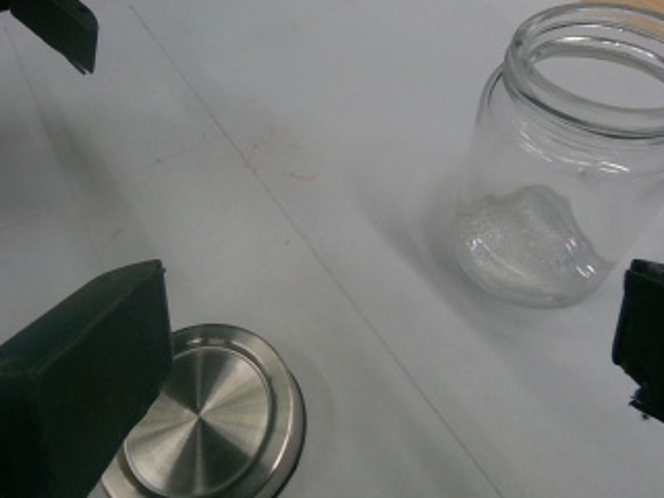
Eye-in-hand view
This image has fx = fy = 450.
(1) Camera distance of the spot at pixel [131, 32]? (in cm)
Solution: I'd estimate 35.4 centimetres.
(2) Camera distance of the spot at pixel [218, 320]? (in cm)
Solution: I'd estimate 20.4 centimetres.
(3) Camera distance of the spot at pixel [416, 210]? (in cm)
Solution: I'd estimate 23.4 centimetres.
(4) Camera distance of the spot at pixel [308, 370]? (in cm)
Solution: I'd estimate 18.8 centimetres.
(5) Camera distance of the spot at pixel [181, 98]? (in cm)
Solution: I'd estimate 30.1 centimetres.
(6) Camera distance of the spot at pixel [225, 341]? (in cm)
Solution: I'd estimate 17.7 centimetres.
